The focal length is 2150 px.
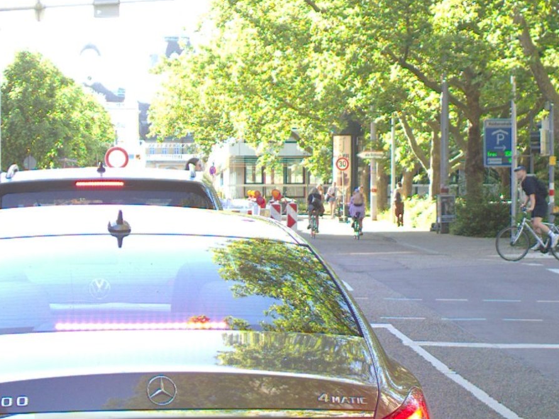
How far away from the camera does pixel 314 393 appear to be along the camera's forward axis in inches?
231

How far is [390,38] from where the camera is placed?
6937cm

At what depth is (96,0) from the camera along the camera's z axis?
47704 mm

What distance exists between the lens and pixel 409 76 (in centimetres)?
7046

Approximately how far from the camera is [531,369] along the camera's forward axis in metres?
18.5

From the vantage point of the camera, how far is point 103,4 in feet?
157

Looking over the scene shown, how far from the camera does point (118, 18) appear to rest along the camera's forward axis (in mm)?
47719

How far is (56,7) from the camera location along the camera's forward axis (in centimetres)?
4782
